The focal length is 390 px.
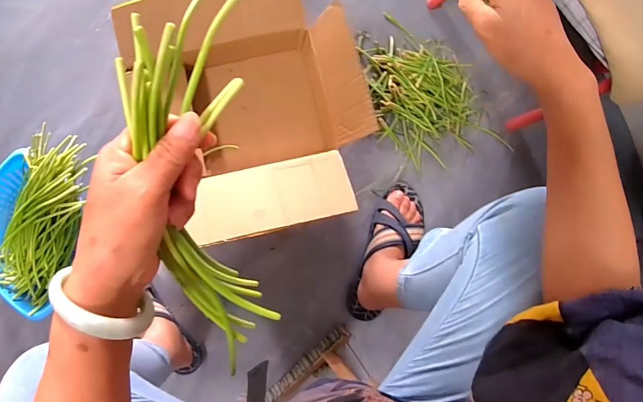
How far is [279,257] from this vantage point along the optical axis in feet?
2.384

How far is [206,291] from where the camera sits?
0.282m

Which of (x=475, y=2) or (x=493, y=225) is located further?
(x=493, y=225)

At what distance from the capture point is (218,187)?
2.058 feet

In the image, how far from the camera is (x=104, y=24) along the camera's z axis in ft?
2.206

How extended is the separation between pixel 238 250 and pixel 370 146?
32.4cm

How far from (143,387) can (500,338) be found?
349mm

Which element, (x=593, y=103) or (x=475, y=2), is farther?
(x=475, y=2)

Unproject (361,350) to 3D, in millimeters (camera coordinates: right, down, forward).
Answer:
(87, 303, 741)

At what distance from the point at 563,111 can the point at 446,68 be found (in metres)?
0.557

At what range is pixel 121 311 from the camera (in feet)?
0.721

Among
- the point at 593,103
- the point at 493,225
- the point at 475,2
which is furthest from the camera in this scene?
the point at 493,225

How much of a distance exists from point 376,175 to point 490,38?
0.500m

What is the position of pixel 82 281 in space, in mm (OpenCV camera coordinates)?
(-143, 48, 196)

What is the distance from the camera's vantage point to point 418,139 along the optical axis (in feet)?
2.425

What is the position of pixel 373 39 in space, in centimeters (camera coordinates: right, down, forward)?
(11.2, -33.1, 73.7)

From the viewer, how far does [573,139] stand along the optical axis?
0.229 metres

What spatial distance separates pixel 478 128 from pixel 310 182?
402 millimetres

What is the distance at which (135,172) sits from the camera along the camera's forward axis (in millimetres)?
208

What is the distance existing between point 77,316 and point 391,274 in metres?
0.497

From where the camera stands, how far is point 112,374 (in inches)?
8.32

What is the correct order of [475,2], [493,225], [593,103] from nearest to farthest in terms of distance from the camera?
[593,103] < [475,2] < [493,225]
